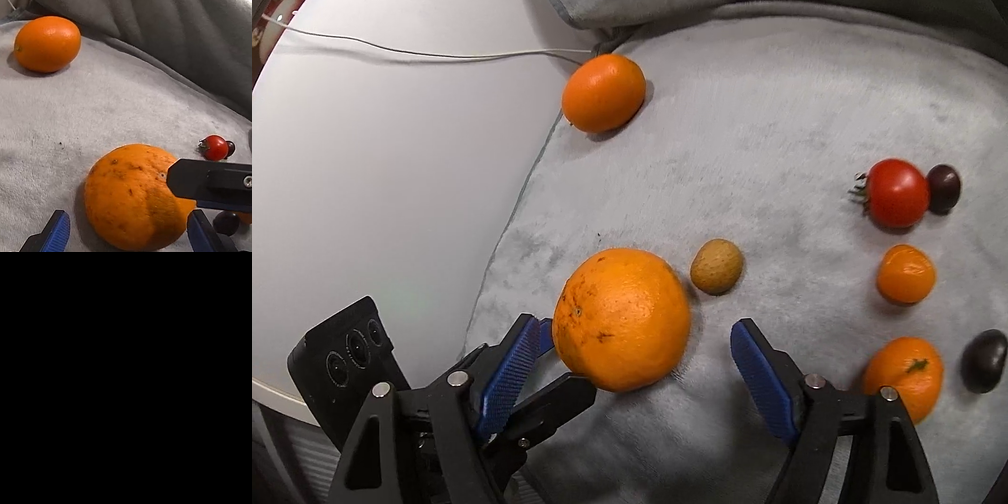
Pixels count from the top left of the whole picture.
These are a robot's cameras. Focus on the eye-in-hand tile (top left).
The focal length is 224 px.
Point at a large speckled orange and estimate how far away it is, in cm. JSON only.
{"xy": [138, 197], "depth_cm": 11.7}
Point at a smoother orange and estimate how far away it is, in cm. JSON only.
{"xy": [47, 43], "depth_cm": 18.9}
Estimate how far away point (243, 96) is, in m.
0.384
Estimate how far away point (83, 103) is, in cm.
21.6
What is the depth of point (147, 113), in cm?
25.7
